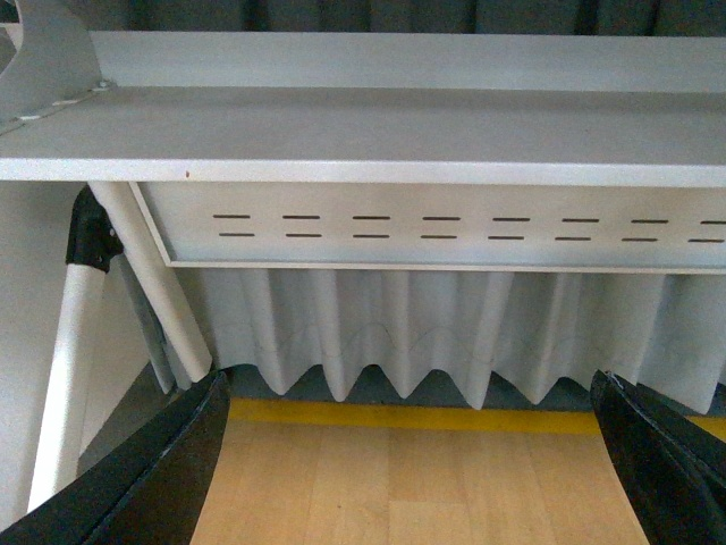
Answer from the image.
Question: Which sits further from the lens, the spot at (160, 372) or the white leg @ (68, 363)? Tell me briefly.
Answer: The farther one is the spot at (160, 372).

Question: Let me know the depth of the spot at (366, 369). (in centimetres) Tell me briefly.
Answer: 82.3 cm, roughly.

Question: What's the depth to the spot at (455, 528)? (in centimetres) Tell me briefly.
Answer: About 63.3 cm from the camera.

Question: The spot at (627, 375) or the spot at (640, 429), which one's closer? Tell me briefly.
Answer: It's the spot at (640, 429).

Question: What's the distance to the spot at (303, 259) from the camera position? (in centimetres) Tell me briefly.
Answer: It's about 58.4 cm away.

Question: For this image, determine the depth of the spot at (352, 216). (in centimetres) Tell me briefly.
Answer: Maybe 54.4 cm.

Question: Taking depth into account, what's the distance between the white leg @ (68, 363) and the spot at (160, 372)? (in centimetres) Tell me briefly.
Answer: 30.2 cm

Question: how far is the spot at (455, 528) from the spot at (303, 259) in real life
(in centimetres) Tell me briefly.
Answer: Roughly 43.2 cm.

